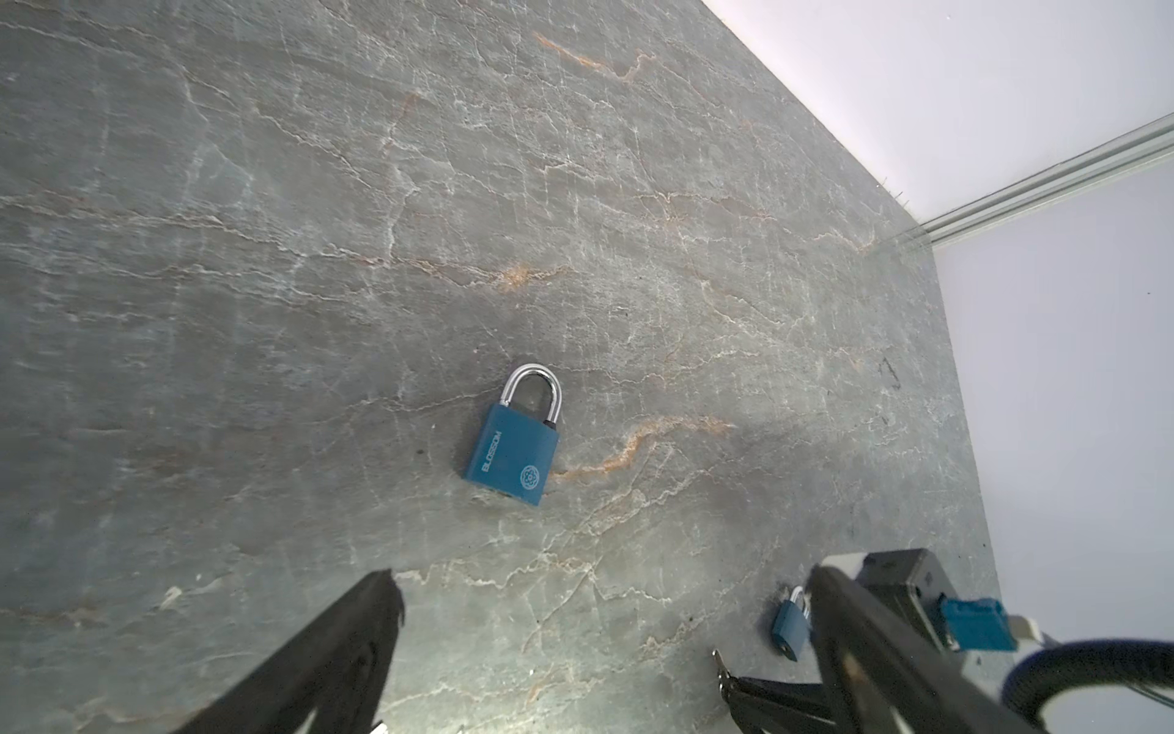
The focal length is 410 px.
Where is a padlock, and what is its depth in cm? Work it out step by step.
Location: (511, 460)
Opposite edges: (500, 491), (546, 368)
Size in the image = sqrt((546 - 500)^2 + (491 - 368)^2) = 131 px
Physical size: about 6.3 cm
Depth = focal length * physical size / size in the image = 410 * 6.3 / 131 = 19.7 cm
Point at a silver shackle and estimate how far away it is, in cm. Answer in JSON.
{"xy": [532, 368], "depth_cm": 21.4}
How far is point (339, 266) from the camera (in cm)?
18.0
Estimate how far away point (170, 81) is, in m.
0.16
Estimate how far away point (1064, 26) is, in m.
0.45
